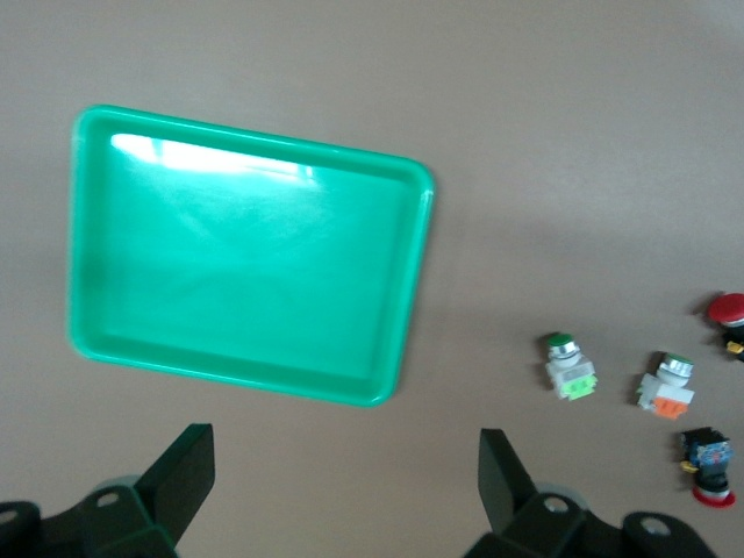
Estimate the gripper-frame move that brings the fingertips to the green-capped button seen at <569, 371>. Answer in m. Right 0.207 m, down 0.052 m, forward 0.290 m
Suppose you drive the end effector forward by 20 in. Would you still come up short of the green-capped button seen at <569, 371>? No
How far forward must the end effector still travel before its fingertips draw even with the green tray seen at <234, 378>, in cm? 29.6 cm
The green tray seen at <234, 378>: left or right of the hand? Left
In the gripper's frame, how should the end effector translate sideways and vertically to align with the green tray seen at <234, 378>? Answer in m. Left 0.136 m, down 0.062 m
